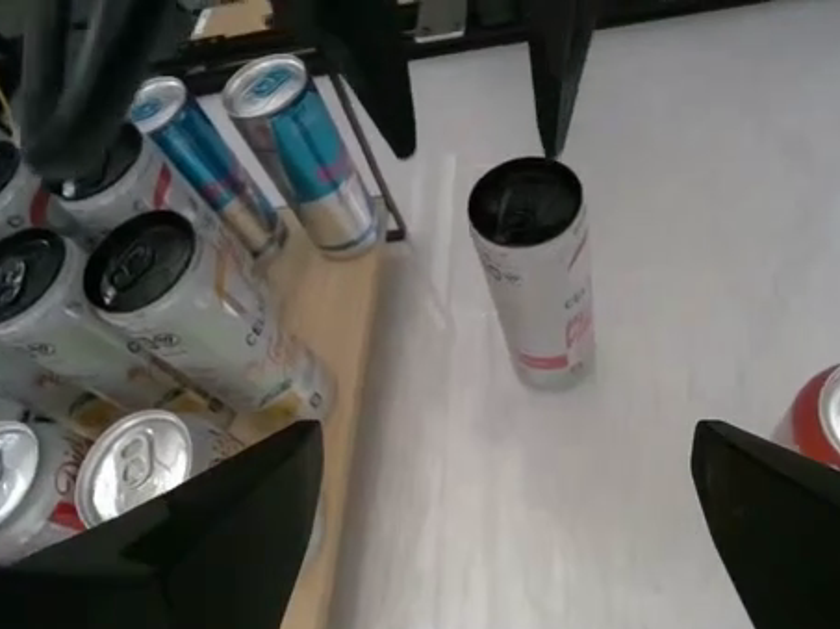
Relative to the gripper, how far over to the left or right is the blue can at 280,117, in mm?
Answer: Left 103 mm.
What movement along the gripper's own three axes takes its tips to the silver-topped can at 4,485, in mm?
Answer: Left 206 mm; down 94 mm; forward 127 mm.
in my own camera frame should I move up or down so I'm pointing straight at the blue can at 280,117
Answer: Up.
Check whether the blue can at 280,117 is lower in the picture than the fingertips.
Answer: No.
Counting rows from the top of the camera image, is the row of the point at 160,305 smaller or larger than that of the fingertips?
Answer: Smaller.
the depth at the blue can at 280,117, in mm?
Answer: Approx. 326 mm.
